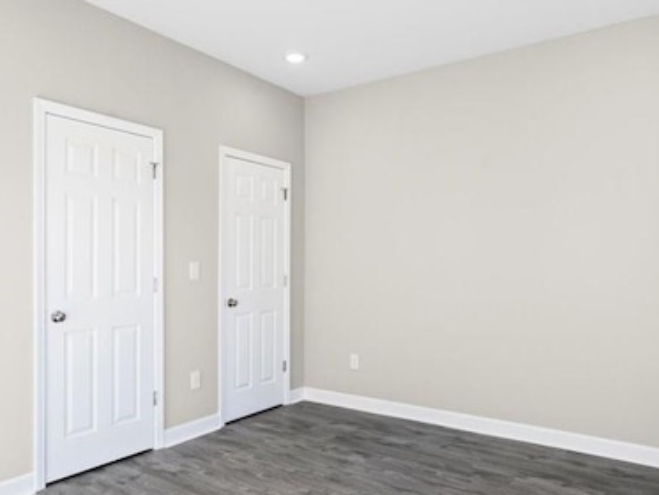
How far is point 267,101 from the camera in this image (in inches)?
178

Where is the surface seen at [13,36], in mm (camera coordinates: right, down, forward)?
(-1690, -1120, 2769)

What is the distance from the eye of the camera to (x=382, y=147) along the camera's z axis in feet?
14.6

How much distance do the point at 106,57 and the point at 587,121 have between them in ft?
10.2

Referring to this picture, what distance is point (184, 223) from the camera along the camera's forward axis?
3688 mm

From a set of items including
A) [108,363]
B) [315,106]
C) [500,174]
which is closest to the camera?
[108,363]

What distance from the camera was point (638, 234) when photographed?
336 cm

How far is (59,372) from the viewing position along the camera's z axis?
2.90m

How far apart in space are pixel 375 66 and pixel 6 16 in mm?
2526

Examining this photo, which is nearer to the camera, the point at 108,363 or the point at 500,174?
the point at 108,363

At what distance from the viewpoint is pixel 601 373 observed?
345cm

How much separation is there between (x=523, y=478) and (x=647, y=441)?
34.7 inches

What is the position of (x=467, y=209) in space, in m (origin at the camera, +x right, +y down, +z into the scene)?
(1.04, -0.28, 4.03)

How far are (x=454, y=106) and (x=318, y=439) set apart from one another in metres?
2.69

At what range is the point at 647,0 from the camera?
3.21m

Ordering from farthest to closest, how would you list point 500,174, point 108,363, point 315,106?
point 315,106 > point 500,174 > point 108,363

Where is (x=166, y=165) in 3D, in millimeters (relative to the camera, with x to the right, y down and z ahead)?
(-1121, -557, 3568)

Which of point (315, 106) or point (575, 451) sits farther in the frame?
point (315, 106)

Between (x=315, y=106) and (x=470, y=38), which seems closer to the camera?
(x=470, y=38)

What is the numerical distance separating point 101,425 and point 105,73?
216cm

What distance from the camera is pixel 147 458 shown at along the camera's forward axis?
3254 millimetres

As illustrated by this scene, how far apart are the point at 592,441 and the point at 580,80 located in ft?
7.80

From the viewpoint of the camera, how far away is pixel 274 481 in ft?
9.74
